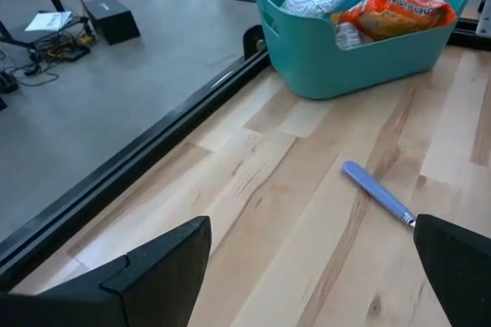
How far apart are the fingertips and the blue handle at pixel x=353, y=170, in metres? 0.225 m
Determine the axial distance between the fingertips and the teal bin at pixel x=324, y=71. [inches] 12.1 in
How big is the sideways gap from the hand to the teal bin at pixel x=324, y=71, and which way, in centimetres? 3.7 cm to the right
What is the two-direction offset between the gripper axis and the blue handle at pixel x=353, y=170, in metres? 0.061 m to the right; 0.052 m down
